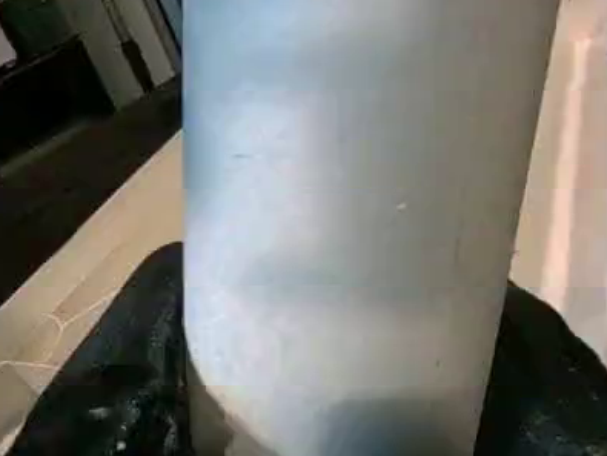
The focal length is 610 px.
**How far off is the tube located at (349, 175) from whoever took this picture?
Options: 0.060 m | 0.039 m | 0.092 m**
0.060 m

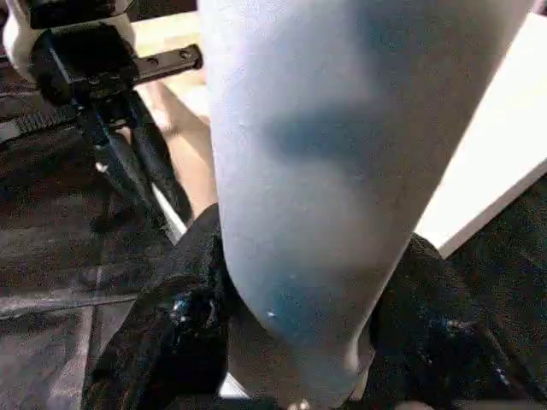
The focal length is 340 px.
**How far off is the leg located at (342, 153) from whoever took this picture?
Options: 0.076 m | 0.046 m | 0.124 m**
0.046 m

